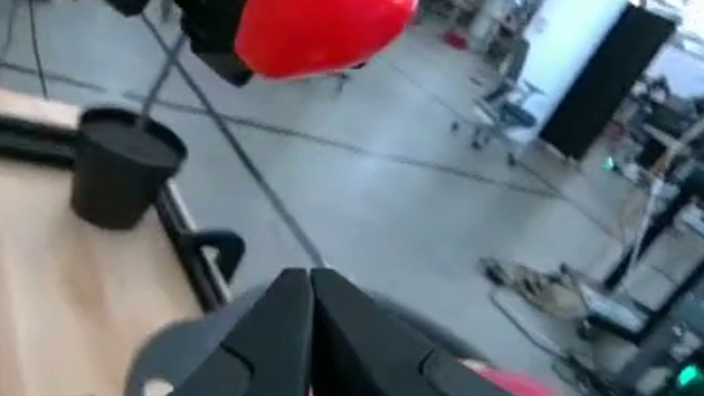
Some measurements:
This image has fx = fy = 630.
In the actual world, the point at (485, 168) is how far from the point at (379, 281)? A rough figure will do.
2.7 meters
depth from camera for the point at (485, 168)
A rough figure will do.
5.4 meters
Is the point at (660, 214) further back in the scene than the point at (379, 281)? Answer yes or no.
Yes
How far does the camera sit from the point at (479, 297)? A rough figure will do.
3.3 meters
